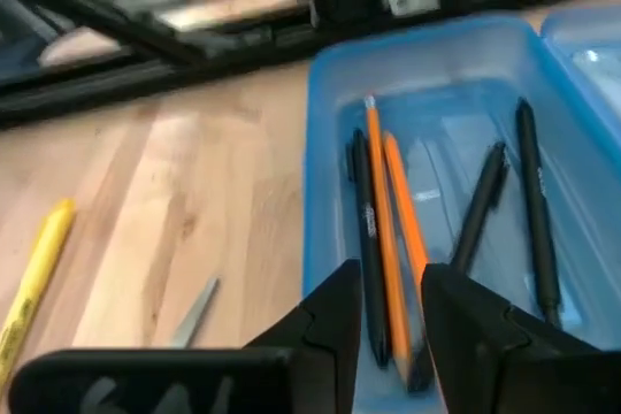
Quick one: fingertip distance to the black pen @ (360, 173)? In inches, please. About 4.3 in
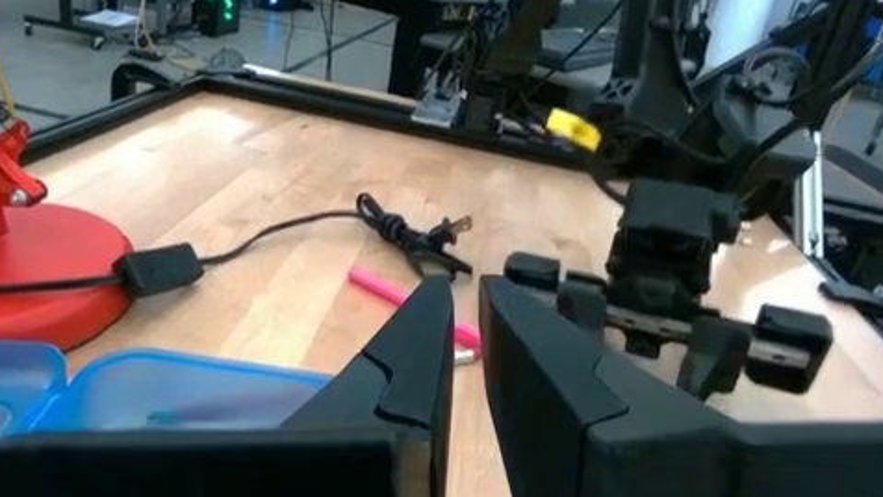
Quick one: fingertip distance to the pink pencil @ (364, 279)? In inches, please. About 13.1 in
